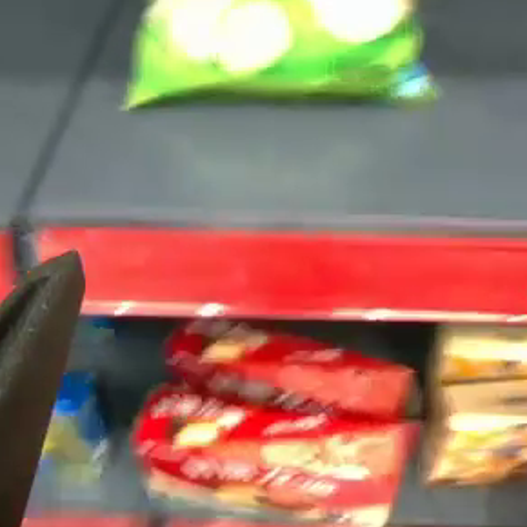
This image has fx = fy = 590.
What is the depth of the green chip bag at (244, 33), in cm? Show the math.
Physical span ≈ 15.2 cm
Edges: (139, 36), (418, 29)
Apparent span = √((418 − 139)² + (36 − 29)²) = 279 px
Depth = focal length × physical span / apparent span = 590 × 15.2 / 279 = 32.1 cm
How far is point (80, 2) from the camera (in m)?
0.445
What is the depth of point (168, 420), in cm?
52.8
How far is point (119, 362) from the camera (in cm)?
69.7
